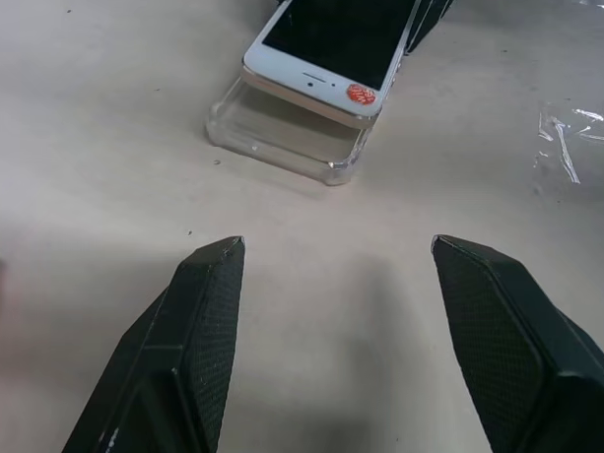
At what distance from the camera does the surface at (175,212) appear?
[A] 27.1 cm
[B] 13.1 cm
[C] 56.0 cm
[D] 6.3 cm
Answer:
B
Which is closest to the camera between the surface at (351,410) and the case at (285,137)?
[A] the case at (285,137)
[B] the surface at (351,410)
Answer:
B
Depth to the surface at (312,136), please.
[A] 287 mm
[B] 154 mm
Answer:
B
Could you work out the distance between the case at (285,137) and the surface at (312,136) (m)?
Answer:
0.011 m
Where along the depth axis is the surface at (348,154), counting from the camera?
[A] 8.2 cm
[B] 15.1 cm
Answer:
B
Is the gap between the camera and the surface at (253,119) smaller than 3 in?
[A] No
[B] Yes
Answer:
A
